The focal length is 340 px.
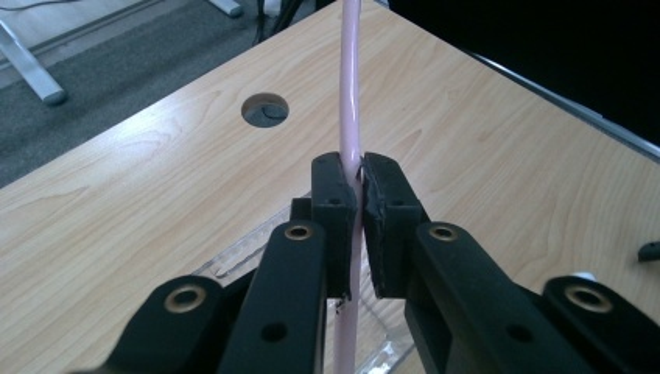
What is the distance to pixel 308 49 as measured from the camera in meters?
0.403

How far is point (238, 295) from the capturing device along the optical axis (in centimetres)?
7.0

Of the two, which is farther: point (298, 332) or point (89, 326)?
point (89, 326)

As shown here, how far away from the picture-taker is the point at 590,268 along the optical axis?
290 mm

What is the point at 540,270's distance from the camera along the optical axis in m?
0.285

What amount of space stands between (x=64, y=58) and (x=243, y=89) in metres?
1.226

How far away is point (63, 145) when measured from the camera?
3.305ft

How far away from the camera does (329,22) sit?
43.2 cm

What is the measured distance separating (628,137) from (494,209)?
251 millimetres

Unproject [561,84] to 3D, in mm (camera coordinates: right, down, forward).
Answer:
(363, -161, 527)

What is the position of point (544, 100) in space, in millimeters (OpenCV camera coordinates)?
(250, -101, 392)

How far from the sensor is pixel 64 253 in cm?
26.1

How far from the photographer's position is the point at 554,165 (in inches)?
13.55

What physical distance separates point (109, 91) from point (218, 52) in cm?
39.6

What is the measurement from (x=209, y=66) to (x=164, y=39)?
0.231 m

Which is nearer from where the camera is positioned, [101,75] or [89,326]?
[89,326]

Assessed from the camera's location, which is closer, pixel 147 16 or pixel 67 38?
pixel 67 38
